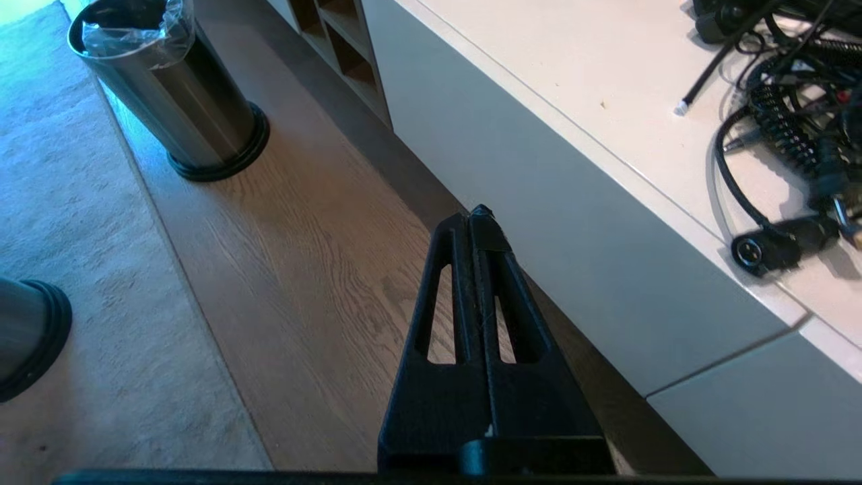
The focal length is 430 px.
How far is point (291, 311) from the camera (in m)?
0.76
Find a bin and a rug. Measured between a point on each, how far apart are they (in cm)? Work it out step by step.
Bin: at (166, 78), depth ≈ 71.1 cm
Rug: at (133, 406), depth ≈ 70.4 cm
Difference in the image plane ≈ 54.3 cm
Depth difference = 71.1 - 70.4 = 0.7 cm
Total distance = √(difference in the image plane² + depth difference²) = √(54.3² + 0.7²) = 54.3 cm
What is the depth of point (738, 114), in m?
0.35
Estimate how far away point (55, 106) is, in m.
1.07
